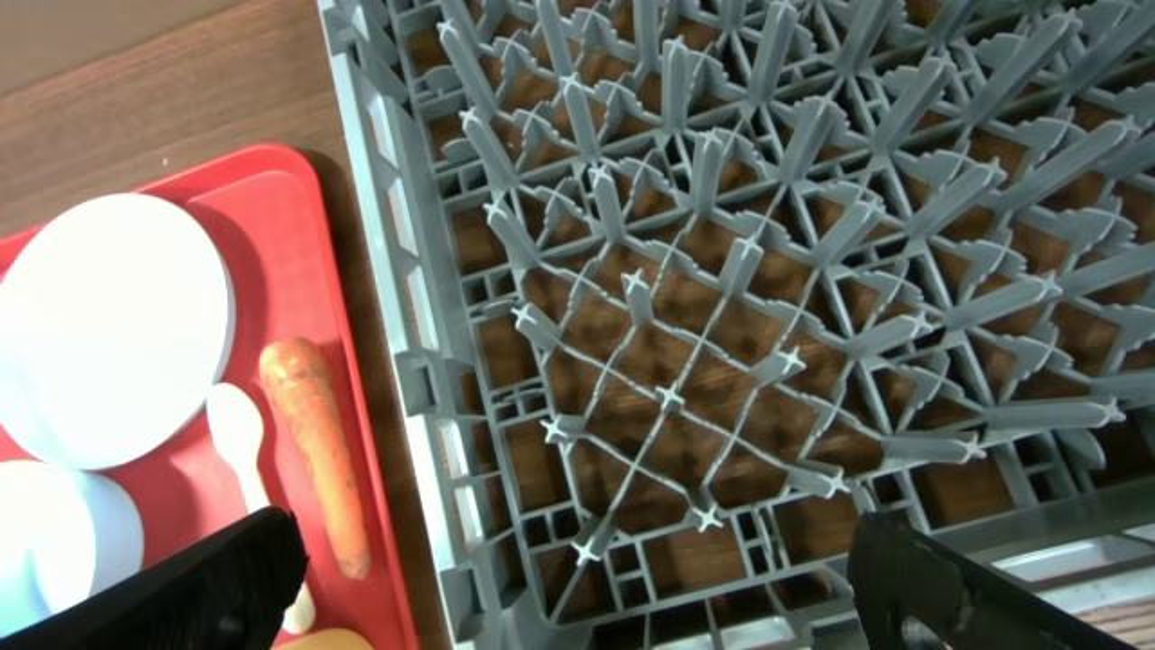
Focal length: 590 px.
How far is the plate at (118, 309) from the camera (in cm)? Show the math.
True size ≈ 18.3 cm
Edges: (117, 195), (117, 464)
Size in pixels = 464 − 195 = 269 px
Distance = focal length × true size / size in pixels = 590 × 18.3 / 269 = 40.1 cm
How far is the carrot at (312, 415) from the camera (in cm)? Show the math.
True size ≈ 13.5 cm
Edges: (281, 341), (371, 554)
Size in pixels = √((371 − 281)² + (554 − 341)²) = 231 px
Distance = focal length × true size / size in pixels = 590 × 13.5 / 231 = 34.5 cm
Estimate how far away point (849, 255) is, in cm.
32.6
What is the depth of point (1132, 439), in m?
0.288
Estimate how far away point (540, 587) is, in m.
0.322
